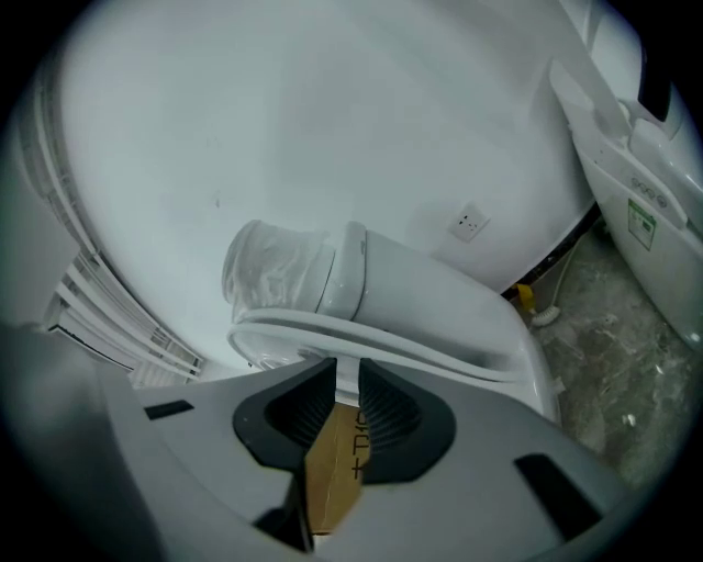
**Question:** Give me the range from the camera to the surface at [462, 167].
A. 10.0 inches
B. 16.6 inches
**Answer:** A. 10.0 inches

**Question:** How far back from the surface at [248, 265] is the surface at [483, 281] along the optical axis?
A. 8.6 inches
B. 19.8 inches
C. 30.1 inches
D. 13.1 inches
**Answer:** D. 13.1 inches

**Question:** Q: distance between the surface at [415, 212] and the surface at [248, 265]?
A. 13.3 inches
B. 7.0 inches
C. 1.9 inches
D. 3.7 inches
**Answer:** A. 13.3 inches

